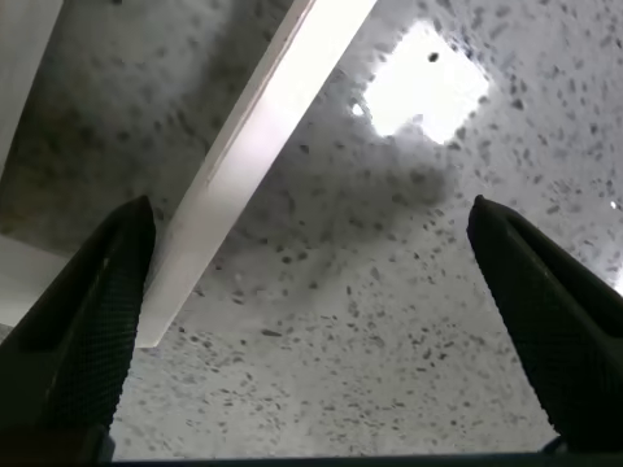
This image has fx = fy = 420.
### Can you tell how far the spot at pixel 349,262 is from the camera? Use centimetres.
roughly 14.9 centimeters

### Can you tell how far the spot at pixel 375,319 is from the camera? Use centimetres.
roughly 16.2 centimeters

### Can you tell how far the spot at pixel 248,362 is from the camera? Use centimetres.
roughly 16.3 centimeters

